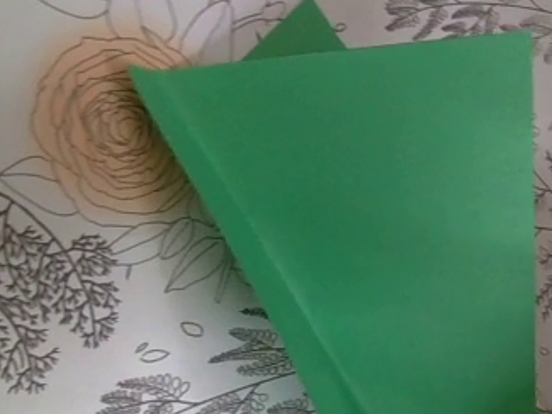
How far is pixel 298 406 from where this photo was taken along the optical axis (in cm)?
16.4

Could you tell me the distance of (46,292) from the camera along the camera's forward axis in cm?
13.6

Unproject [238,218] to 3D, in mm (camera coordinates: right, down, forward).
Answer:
(-8, 3, 150)

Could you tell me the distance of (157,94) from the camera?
144 mm

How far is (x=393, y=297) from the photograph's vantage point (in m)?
0.150

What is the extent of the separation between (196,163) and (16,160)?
35 mm

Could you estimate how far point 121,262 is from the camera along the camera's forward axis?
0.144 meters

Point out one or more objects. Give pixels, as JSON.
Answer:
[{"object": "paper", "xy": [388, 184]}]

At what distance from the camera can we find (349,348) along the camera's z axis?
0.514 feet

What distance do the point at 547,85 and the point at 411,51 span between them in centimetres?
11.6

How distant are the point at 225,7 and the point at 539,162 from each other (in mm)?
122

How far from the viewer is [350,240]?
0.485 ft

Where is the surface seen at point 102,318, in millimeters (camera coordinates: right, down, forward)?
(-36, 23, 141)

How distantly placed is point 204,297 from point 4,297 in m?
0.042

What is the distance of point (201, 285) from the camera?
15.3cm
